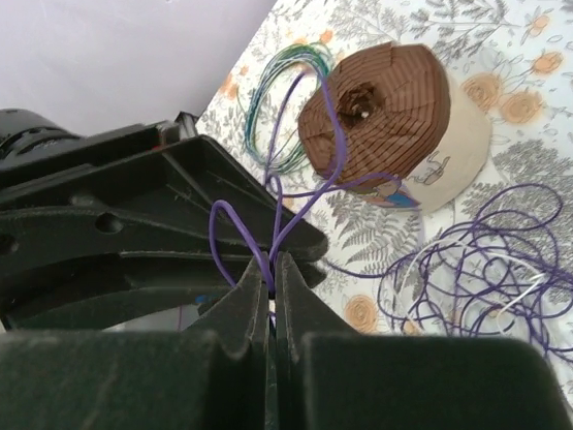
Measured from the camera, the closer of the surface at (571, 191) and the surface at (433, 26) is the surface at (571, 191).
The surface at (338, 148) has a depth from the camera of 29.9cm.
Of the surface at (389, 45) and the surface at (155, 207), the lower depth value goes to the surface at (155, 207).
Looking through the camera, the surface at (458, 32) is about 39.2cm away.
Straight-line distance, the surface at (433, 26) to the surface at (528, 128): 15.5cm.
The distance between the camera and the surface at (528, 128) comes out to 33.3cm.
